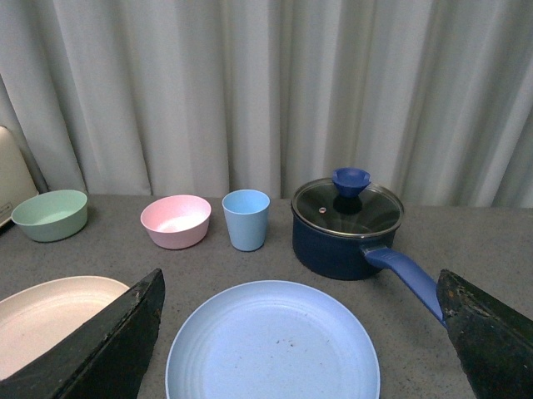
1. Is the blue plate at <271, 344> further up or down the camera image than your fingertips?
down
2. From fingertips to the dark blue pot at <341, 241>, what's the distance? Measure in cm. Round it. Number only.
37
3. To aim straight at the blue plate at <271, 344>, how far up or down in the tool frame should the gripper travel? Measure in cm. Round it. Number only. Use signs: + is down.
+28
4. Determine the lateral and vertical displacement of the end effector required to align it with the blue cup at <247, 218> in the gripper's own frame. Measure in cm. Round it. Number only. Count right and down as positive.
[-4, +21]
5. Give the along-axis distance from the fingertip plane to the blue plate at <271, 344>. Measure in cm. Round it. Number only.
18
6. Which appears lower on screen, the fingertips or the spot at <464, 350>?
the spot at <464, 350>
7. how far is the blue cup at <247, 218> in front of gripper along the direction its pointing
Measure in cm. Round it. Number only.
36
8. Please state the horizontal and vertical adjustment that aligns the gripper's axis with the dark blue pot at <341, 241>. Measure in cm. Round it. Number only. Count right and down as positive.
[+9, +20]
